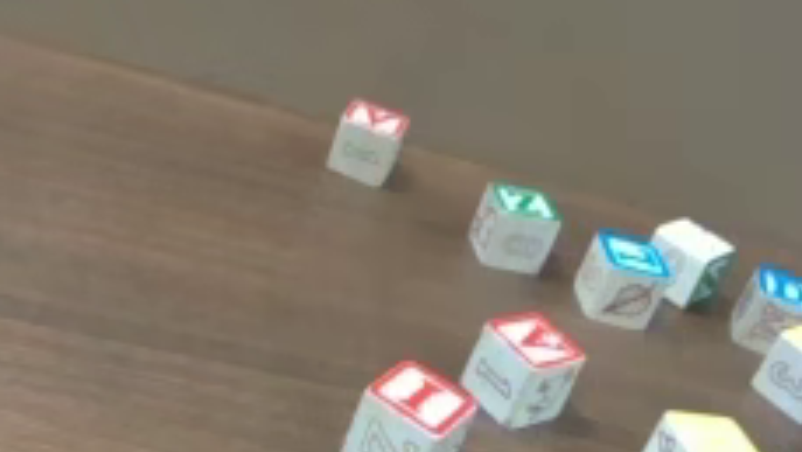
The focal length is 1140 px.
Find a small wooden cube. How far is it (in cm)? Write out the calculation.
Position in the image: (527, 362)
Opposite edges: (486, 411), (556, 328)
Size in pixels = √((556 - 486)² + (411 - 328)²) = 109 px
Real size ≈ 4.2 cm
Distance from the camera = focal length · real size / size in pixels = 1140 · 4.2 / 109 = 43.9 cm
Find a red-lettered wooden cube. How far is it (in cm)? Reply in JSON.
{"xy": [411, 422], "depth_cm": 36.7}
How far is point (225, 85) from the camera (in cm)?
62.4
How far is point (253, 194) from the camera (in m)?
0.532
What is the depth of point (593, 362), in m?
0.484
